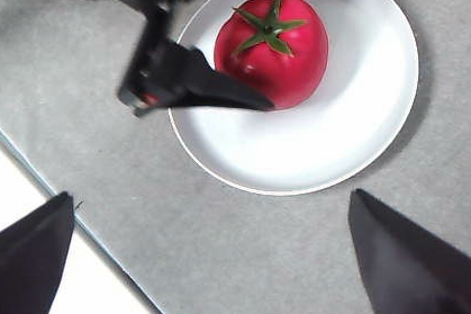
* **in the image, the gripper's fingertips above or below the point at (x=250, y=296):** above
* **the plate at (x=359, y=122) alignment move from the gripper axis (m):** right 0.102, down 0.079
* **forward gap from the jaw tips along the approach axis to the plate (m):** 0.214
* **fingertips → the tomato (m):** 0.210
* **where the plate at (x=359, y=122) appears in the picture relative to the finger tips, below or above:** above
